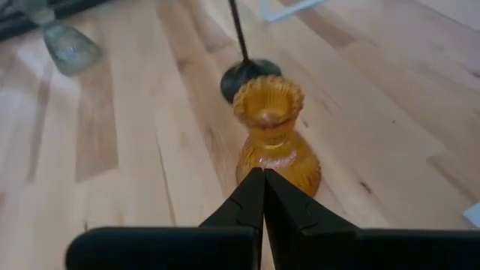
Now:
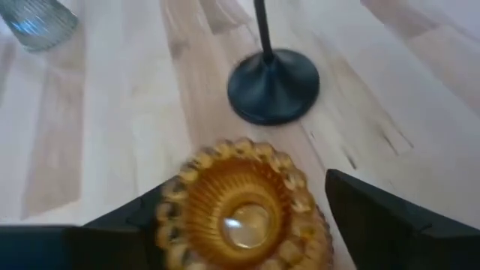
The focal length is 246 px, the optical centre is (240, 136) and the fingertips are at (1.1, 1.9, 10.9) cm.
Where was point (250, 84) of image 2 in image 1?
[235, 80]
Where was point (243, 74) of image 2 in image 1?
[231, 75]
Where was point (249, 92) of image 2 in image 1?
[235, 86]
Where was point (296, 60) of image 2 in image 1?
[266, 64]
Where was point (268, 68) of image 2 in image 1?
[247, 68]
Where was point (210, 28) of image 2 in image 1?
[205, 49]
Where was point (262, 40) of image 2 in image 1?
[242, 52]
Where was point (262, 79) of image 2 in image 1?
[243, 75]
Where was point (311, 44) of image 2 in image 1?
[276, 55]
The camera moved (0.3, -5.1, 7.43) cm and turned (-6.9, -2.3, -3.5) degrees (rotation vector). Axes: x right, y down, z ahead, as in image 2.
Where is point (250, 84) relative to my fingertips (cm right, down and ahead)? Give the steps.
Same point in image 1: (235, 80)
Lens distortion: small
Without the rotation = (235, 80) rotated by (6.9, 2.3, 3.5) degrees = (249, 48)
Disparity in y = 48 - 84 = -36 px
Pixels from centre = 48 - 136 = -88 px
Depth = (focal length * move down - pixels from centre * move ahead) / disparity = (246 * (-5.1) - (-88) * 7.43) / (-36) = (-1254.6 - (-653.84)) / (-36) = -600.76 / (-36) = 16.7 cm
Right of the camera = (x - centre x) * depth / focal length = (250 - 240) * 16.7 / 246 = 0.7 cm
Down from the camera = (y - centre y) * depth / focal length = (84 - 136) * 16.7 / 246 = -3.5 cm
From the fingertips = (right, down, depth) - fingertips = (0.7, -3.5, 16.7) - (1.1, 1.9, 10.9) = (-0.4, -5.4, 5.8) cm
If I closed now, would that point be between the fingertips? no
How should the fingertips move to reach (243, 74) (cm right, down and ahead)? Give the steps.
Same point in image 1: (231, 75)
Lens distortion: small
Without the rotation = (231, 75) rotated by (6.9, 2.3, 3.5) degrees = (246, 42)
Disparity in y = 42 - 74 = -32 px
Pixels from centre = 42 - 136 = -94 px
Depth = (focal length * move down - pixels from centre * move ahead) / disparity = (246 * (-5.1) - (-94) * 7.43) / (-32) = (-1254.6 - (-698.42)) / (-32) = -556.18 / (-32) = 17.4 cm
Right of the camera = (x - centre x) * depth / focal length = (243 - 240) * 17.4 / 246 = 0.2 cm
Down from the camera = (y - centre y) * depth / focal length = (74 - 136) * 17.4 / 246 = -4.4 cm
From the fingertips = (right, down, depth) - fingertips = (0.2, -4.4, 17.4) - (1.1, 1.9, 10.9) = (-0.9, -6.3, 6.5) cm
If I closed now, would that point be between the fingertips? no
